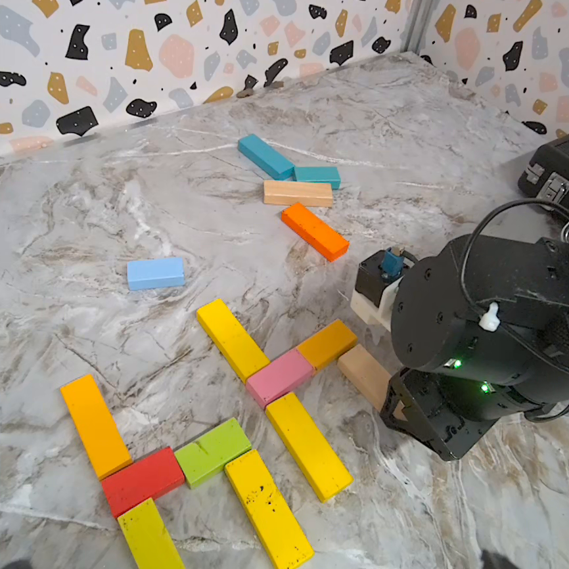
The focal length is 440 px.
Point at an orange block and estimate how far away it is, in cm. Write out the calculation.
Position in the image: (309, 227)
Endpoints: (287, 208), (342, 254)
Apparent size = sqrt((342 - 287)**2 + (254 - 208)**2) = 72 px
True size ~ 9.0 cm
Depth = focal length * true size / apparent size = 440 * 9.0 / 72 = 55.0 cm
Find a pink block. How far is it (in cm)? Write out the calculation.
Position in the image: (287, 372)
Endpoints: (251, 396), (306, 360)
Apparent size = sqrt((306 - 251)**2 + (396 - 360)**2) = 66 px
True size ~ 6.3 cm
Depth = focal length * true size / apparent size = 440 * 6.3 / 66 = 42.0 cm
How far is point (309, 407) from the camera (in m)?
0.411
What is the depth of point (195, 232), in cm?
53.1
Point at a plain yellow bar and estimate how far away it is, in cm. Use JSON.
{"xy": [278, 531], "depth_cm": 33.8}
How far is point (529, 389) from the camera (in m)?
0.236
